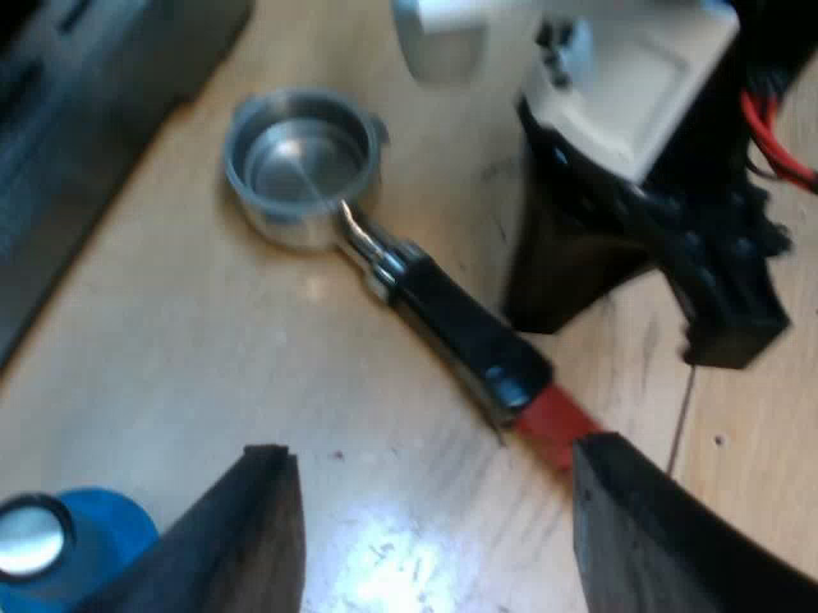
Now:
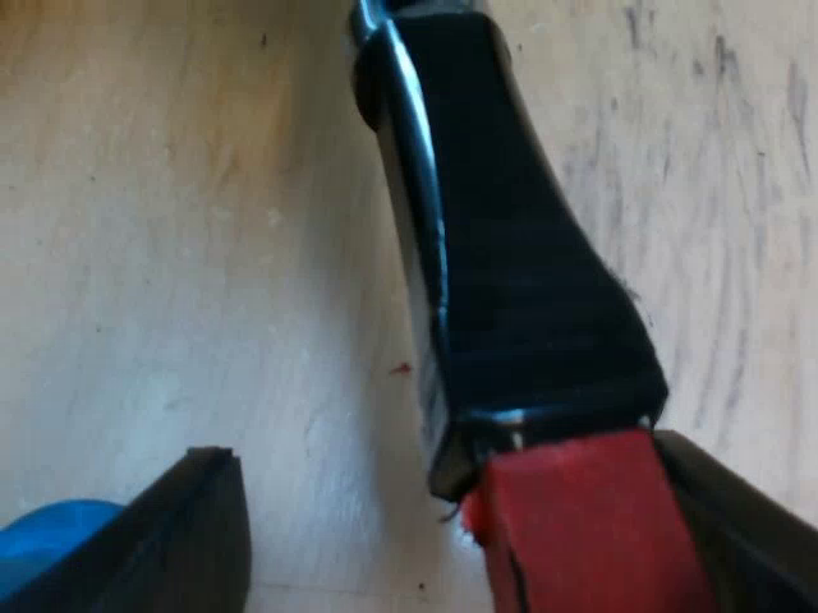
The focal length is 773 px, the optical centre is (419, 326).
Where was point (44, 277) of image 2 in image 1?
[122, 344]
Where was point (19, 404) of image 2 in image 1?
[85, 422]
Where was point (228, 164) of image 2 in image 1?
[261, 297]
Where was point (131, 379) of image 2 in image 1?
[160, 423]
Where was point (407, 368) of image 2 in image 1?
[342, 458]
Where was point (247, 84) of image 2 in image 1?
[287, 248]
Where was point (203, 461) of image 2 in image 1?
on the gripper
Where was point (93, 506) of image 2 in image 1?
[118, 498]
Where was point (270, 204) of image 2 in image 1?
[281, 330]
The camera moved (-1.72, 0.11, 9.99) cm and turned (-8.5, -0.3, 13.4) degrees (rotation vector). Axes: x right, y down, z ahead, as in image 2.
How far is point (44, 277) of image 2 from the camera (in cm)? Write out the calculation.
Same point in image 1: (122, 344)
Lens distortion: small
Without the rotation = (122, 344) rotated by (8.5, 0.3, -13.4) degrees = (125, 298)
Shift in x = 125 − 44 = 81 px
Pixels from centre = 125 − 419 = -294 px
Depth = (focal length × move right − pixels from centre × move ahead) ÷ shift = (773 × (-1.72) − (-294) × 9.99) ÷ 81 = (-1329.56 − (-2937.06)) ÷ 81 = 1607.5 ÷ 81 = 19.8 cm
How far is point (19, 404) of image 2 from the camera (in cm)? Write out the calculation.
Same point in image 1: (85, 422)
Lens distortion: small
Without the rotation = (85, 422) rotated by (8.5, 0.3, -13.4) degrees = (112, 381)
Shift in x = 112 − 19 = 93 px
Pixels from centre = 112 − 419 = -307 px
Depth = (focal length × move right − pixels from centre × move ahead) ÷ shift = (773 × (-1.72) − (-307) × 9.99) ÷ 93 = (-1329.56 − (-3066.93)) ÷ 93 = 1737.37 ÷ 93 = 18.7 cm
